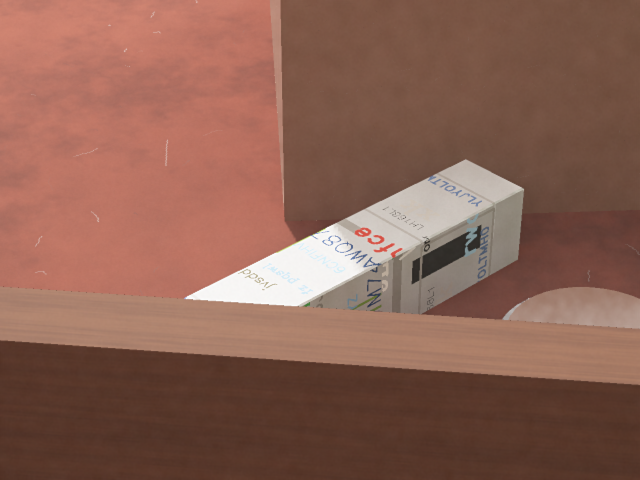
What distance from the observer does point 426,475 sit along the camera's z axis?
330 mm

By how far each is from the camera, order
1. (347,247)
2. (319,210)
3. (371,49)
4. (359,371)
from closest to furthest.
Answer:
(359,371), (347,247), (371,49), (319,210)

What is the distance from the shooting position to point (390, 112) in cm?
75.3

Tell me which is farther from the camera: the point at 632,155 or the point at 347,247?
the point at 632,155

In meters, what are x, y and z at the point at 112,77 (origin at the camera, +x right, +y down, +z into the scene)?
(-0.131, -0.103, 0.927)

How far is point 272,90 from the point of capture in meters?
0.912

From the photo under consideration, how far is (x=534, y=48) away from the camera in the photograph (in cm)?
73.7

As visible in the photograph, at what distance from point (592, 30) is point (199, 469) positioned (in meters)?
0.457

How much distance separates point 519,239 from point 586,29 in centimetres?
11.0

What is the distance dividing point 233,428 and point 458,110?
0.448 metres

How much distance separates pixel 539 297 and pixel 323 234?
4.17 inches

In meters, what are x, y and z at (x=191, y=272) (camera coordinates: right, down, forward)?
(-0.065, 0.016, 0.745)

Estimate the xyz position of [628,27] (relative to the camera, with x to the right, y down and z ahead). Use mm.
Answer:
(154, -106, 734)

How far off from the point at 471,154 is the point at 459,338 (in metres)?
0.454

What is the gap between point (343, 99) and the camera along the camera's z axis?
29.41 inches

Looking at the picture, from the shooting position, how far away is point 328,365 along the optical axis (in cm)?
31.6

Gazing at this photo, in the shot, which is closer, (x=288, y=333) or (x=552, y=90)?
(x=288, y=333)

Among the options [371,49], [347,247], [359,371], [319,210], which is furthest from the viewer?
[319,210]

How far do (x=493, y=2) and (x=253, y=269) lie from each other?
0.182 meters

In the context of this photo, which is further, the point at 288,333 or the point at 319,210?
the point at 319,210

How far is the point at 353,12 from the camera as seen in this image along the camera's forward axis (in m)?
0.721

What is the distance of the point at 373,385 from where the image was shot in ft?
1.042

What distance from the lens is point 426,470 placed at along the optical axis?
1.079ft
